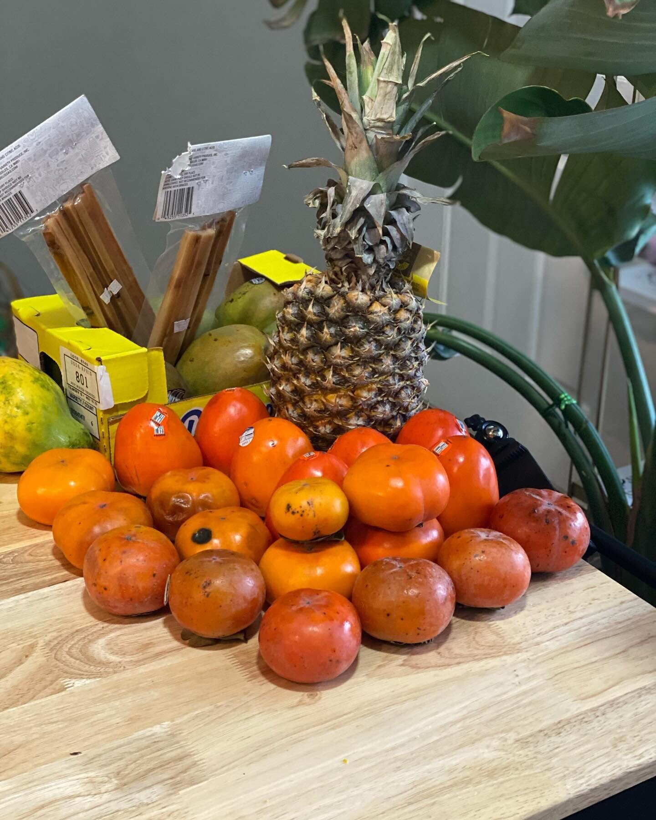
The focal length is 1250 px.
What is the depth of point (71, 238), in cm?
101.5
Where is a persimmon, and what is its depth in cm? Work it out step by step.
Pixel: (396, 486)
Edge pixels: (344, 489), (448, 484)
Size in pixels = √((448 - 344)² + (489 - 484)²) = 104 px
Real size ≈ 7.3 cm
Distance = focal length · real size / size in pixels = 1250 · 7.3 / 104 = 87.7 cm
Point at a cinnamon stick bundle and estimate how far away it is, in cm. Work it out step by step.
Pixel: (95, 265)
Edge pixels: (64, 202), (138, 342)
Size in pixels = √((138 - 64)² + (342 - 202)²) = 158 px
Real size ≈ 13.1 cm
Distance = focal length · real size / size in pixels = 1250 · 13.1 / 158 = 103.6 cm
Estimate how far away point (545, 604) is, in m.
0.898
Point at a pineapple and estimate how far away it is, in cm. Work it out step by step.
Pixel: (364, 251)
Edge pixels: (328, 444), (390, 24)
Size in pixels = √((390 - 328)² + (444 - 24)²) = 425 px
Real size ≈ 33.3 cm
Distance = focal length · real size / size in pixels = 1250 · 33.3 / 425 = 97.9 cm
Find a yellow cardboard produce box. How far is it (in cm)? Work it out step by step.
Pixel: (117, 359)
Edge pixels: (51, 376), (309, 268)
Size in pixels = √((309 - 51)² + (376 - 268)²) = 280 px
Real size ≈ 23.2 cm
Distance = focal length · real size / size in pixels = 1250 · 23.2 / 280 = 103.6 cm
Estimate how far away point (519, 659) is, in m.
0.848
